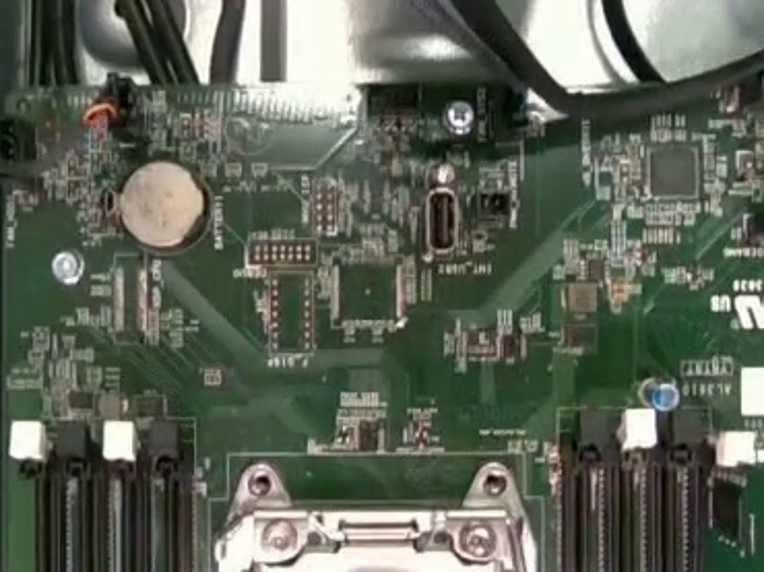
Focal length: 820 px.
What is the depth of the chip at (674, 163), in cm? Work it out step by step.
Real size ≈ 1.3 cm
Opposite edges: (674, 145), (674, 197)
Apparent size = 197 - 145 = 52 px
Depth = focal length * real size / apparent size = 820 * 1.3 / 52 = 20.5 cm
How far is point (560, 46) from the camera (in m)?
0.211
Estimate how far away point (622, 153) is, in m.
0.198
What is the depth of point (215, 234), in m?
0.198
